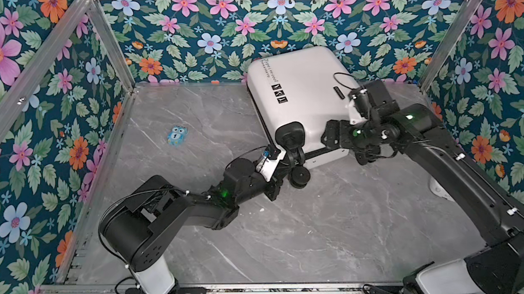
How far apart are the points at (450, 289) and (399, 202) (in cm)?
35.7
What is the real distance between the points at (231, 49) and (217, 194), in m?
0.584
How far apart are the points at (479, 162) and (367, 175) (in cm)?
35.4
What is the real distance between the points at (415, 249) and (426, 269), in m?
0.220
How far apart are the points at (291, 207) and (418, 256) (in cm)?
35.8
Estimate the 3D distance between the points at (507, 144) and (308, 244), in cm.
62.3
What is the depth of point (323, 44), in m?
1.120
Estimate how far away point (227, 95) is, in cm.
118.6
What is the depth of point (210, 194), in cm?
70.5
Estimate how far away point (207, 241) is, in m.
0.851
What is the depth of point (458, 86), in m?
1.064
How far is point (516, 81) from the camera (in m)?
0.828
